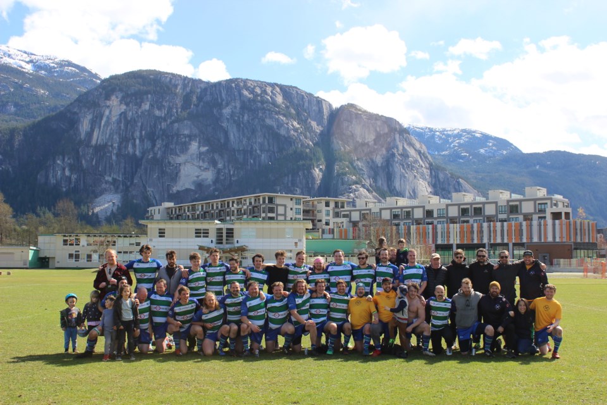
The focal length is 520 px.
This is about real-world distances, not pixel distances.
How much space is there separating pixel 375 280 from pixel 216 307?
12.5ft

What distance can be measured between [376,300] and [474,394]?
3795 mm

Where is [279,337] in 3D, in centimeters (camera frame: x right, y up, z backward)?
(-65, -360, -1387)

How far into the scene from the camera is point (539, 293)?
12.1 metres

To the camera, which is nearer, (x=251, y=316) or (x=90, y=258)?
(x=251, y=316)

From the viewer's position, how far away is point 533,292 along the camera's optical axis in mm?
12117

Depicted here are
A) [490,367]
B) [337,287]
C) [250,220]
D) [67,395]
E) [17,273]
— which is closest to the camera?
[67,395]

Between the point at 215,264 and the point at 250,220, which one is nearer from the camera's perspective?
the point at 215,264

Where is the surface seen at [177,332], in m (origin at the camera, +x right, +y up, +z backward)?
(-2.76, -2.85, -11.40)

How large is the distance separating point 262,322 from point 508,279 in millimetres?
5823

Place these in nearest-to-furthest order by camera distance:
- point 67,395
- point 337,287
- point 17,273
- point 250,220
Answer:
point 67,395, point 337,287, point 17,273, point 250,220

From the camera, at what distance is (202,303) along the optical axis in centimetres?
1205

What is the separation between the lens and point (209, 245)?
224ft

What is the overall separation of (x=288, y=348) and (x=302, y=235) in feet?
179

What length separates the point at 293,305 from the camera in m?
11.6

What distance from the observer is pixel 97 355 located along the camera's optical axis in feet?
36.7

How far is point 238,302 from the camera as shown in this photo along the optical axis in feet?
38.1

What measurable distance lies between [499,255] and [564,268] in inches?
2485

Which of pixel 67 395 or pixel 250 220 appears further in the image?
pixel 250 220

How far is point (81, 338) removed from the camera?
13414 mm

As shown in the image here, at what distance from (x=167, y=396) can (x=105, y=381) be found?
159cm

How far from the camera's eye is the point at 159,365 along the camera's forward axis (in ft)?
33.5

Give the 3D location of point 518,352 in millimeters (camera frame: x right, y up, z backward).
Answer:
(4617, -3207, -11156)
